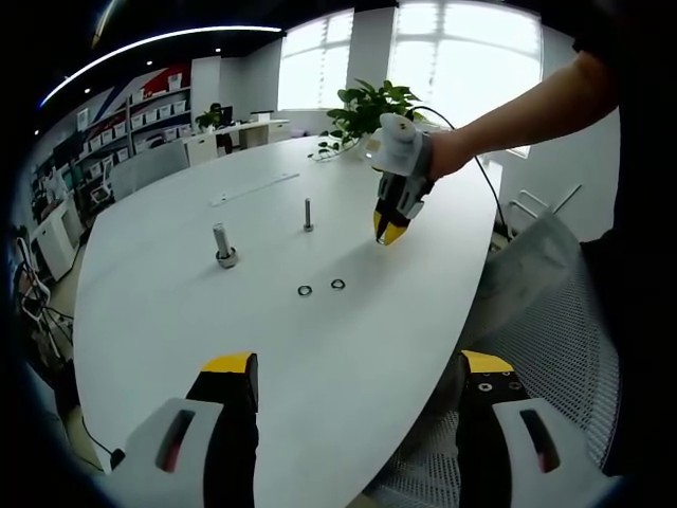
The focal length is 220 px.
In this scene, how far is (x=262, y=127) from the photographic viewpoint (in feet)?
8.162

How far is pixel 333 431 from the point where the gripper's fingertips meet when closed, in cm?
10.5

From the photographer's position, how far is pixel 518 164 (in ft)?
5.615

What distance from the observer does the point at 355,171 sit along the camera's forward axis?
72.1 centimetres

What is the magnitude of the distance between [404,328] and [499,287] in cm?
18.2

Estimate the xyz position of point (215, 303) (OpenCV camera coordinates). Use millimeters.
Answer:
(-179, 59, 254)

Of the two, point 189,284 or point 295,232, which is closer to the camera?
point 189,284

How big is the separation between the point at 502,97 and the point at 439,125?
86.8 centimetres

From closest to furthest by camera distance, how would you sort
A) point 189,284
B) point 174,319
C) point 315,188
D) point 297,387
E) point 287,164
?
point 297,387 < point 174,319 < point 189,284 < point 315,188 < point 287,164

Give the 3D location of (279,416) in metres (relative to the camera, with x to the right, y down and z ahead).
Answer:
(-0.065, 0.145, 0.161)

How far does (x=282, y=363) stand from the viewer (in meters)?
0.206

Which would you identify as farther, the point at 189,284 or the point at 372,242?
the point at 372,242

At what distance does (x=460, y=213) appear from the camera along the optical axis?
0.540 meters

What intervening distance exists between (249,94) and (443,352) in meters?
4.951

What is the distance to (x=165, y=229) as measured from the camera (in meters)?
0.382

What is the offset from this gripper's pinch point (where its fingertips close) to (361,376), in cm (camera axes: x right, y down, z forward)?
(0.7, 6.0, 8.8)

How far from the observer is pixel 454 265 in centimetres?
36.0

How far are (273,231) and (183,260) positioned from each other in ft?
0.586

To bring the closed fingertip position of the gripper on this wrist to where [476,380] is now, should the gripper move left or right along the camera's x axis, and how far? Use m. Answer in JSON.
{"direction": "right", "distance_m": 0.052}

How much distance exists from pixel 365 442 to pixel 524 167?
2638mm

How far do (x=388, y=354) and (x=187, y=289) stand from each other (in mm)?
290

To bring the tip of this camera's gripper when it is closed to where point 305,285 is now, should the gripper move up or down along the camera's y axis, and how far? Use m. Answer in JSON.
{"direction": "up", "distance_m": 0.023}

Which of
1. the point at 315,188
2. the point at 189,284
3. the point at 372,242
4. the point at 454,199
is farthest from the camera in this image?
the point at 454,199

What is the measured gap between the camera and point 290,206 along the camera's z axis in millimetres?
478

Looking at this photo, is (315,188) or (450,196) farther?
(450,196)

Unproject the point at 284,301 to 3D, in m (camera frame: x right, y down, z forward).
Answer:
(-0.084, 0.053, 0.272)

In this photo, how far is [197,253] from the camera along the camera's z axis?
32.9 centimetres
